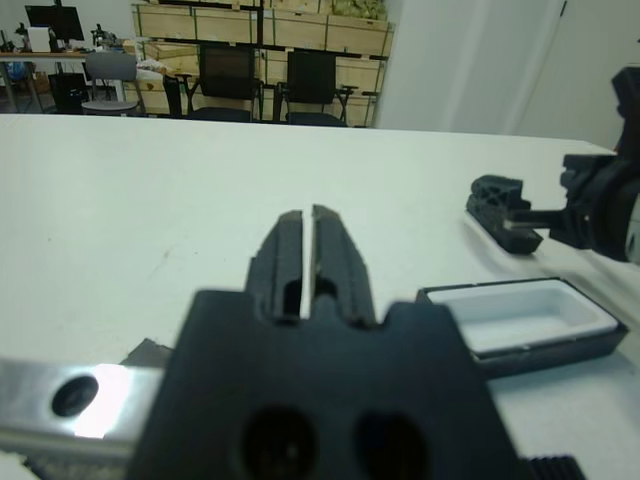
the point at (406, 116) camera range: 246.9 centimeters
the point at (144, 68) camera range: 224.8 centimeters
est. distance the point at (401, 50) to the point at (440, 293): 261.8 centimeters
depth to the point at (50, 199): 27.8 centimeters
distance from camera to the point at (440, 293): 17.0 centimeters
